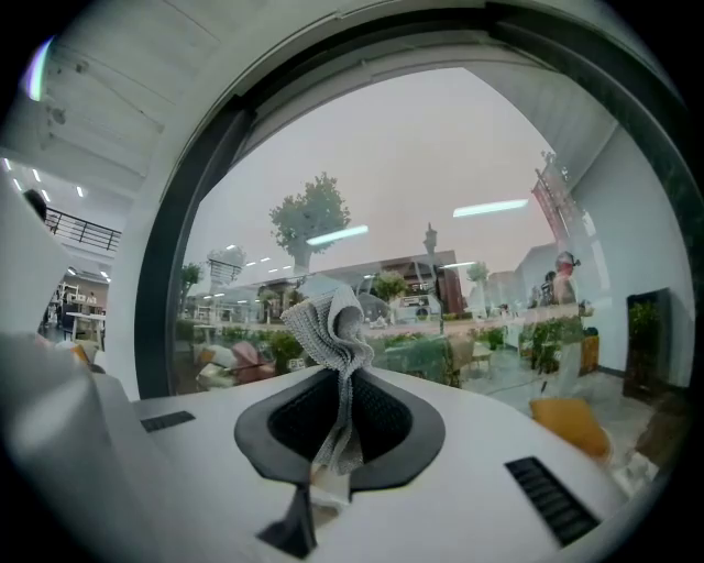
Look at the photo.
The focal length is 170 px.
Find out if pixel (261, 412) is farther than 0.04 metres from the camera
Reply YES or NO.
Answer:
YES
